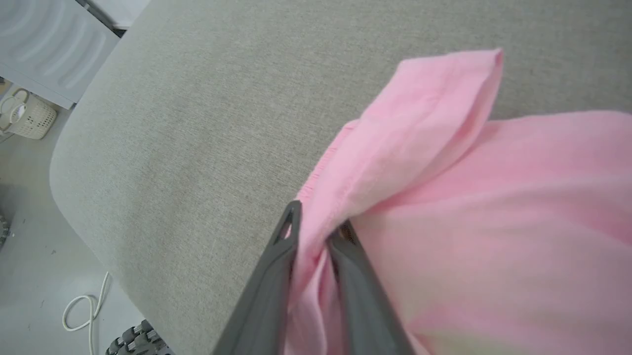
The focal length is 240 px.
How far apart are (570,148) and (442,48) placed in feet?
0.316

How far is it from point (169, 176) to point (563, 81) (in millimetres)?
291

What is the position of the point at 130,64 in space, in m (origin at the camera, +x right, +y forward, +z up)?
(-0.257, 0.332, 0.156)

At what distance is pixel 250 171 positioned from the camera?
0.184 metres

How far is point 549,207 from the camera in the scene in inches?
4.30

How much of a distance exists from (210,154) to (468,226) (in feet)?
0.622

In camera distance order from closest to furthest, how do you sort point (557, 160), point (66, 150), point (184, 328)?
point (557, 160) → point (184, 328) → point (66, 150)

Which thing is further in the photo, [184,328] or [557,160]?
[184,328]

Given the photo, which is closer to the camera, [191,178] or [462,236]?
[462,236]

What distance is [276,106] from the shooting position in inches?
7.57

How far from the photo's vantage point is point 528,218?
114mm

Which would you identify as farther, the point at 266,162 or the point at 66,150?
the point at 66,150

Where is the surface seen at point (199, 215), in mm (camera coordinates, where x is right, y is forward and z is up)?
(-92, 193, -32)

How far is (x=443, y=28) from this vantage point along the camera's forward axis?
16.9 cm

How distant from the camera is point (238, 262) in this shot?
0.169 metres

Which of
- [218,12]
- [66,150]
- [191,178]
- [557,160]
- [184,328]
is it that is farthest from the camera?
[66,150]

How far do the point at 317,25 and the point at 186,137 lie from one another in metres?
0.154

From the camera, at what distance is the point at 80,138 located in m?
0.326

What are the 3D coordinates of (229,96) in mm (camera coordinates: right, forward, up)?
(-76, 216, 71)

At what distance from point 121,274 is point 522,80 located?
0.335m

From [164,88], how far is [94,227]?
0.163m

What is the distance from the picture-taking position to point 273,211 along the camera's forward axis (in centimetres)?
16.8

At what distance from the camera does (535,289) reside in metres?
0.103
